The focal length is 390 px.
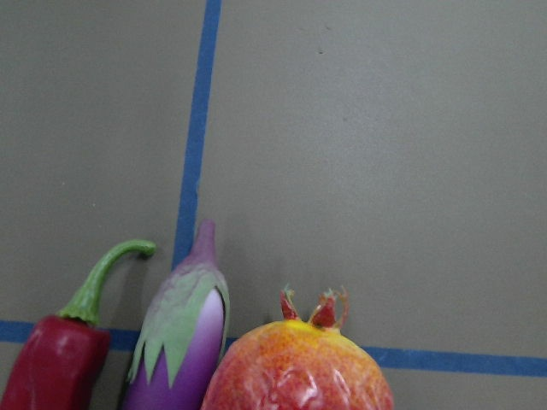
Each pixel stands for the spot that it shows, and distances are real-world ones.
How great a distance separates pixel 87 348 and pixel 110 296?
39mm

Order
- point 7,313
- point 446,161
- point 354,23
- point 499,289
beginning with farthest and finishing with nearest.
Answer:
point 354,23, point 446,161, point 499,289, point 7,313

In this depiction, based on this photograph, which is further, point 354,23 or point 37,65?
point 354,23

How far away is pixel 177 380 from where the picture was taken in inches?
6.19

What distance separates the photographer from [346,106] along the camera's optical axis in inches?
9.73

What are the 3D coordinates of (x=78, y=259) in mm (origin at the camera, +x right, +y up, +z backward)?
(-101, -29, -204)

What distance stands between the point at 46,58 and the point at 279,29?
146 mm

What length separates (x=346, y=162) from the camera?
235mm

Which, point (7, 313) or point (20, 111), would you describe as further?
point (20, 111)

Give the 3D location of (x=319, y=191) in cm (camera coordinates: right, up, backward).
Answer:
(2.6, 0.7, -22.9)

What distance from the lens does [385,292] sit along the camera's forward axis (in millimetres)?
214

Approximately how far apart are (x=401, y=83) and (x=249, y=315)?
17.4cm

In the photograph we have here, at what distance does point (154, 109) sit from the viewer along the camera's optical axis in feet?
0.769

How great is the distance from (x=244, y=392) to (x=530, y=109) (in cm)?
25.2

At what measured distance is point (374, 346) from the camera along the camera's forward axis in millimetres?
206

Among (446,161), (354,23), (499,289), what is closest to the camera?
(499,289)

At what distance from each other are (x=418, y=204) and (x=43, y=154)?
0.216m

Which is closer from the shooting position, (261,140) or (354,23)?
(261,140)

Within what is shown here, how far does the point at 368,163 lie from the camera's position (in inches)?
9.31

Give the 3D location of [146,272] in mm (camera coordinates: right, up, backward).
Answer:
(-66, -36, -204)

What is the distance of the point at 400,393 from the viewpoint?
20.1cm

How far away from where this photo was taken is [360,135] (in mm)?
242

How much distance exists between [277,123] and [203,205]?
0.068 metres
